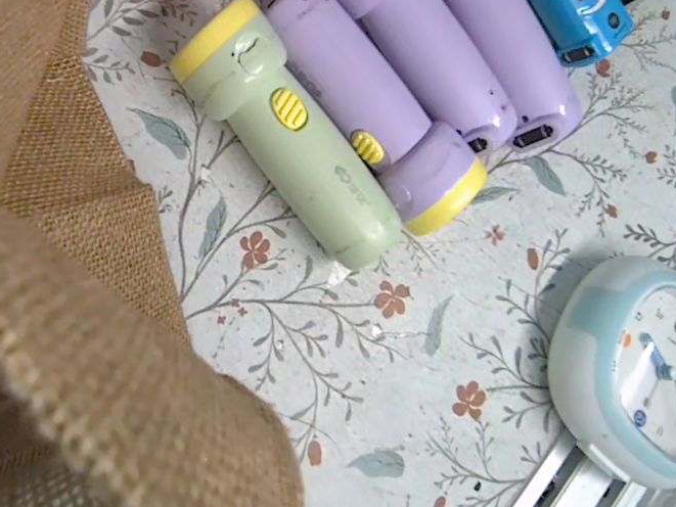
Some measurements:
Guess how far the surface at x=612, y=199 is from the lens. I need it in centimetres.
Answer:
41.7 cm.
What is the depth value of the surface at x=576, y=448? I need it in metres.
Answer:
0.399 m.
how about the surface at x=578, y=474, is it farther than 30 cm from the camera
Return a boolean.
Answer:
True
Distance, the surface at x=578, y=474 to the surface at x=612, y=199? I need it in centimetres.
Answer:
14.4 cm.
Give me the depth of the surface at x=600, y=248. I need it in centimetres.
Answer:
41.0 cm.
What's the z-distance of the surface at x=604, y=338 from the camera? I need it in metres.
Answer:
0.360 m.
